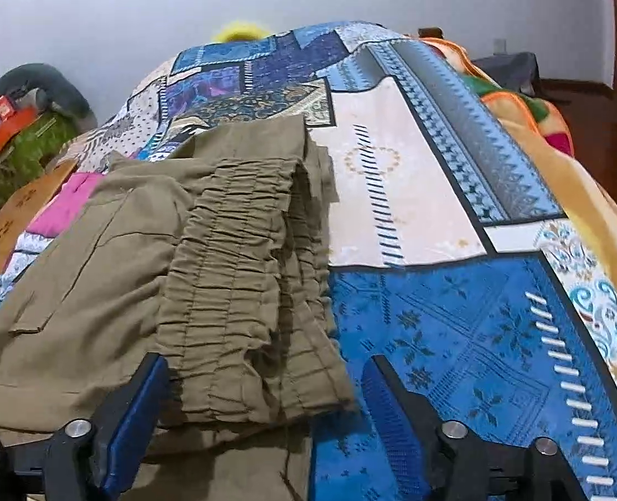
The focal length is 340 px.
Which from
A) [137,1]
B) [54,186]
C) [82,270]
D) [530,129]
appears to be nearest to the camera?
[82,270]

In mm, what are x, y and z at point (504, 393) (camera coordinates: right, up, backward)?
(96, -64, -133)

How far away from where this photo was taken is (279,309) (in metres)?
0.135

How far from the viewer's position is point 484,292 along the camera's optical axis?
0.179m

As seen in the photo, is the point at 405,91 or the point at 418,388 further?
the point at 405,91

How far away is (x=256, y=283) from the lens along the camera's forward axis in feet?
0.447

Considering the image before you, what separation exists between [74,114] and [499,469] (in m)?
1.970

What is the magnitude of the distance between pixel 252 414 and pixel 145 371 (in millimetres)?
38

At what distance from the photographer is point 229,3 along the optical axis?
1183mm

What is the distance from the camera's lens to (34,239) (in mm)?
439

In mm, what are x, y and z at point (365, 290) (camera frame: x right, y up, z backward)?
(33, -23, -196)

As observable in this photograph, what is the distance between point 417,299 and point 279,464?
0.398ft

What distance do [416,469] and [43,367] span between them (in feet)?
0.469

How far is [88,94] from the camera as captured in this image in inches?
54.19

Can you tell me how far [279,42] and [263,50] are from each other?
4.3 cm

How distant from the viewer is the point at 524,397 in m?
0.128

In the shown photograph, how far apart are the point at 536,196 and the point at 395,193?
4.80 inches

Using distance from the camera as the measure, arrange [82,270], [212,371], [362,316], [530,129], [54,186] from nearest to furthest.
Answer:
[212,371], [82,270], [362,316], [530,129], [54,186]

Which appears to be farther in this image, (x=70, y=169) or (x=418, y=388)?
(x=70, y=169)

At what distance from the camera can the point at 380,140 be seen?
33.7 cm

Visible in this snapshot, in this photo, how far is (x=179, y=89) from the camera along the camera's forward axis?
2.102ft

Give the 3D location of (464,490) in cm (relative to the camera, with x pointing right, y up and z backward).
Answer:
(3.3, -4.6, -5.0)

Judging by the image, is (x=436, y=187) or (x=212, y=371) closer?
(x=212, y=371)
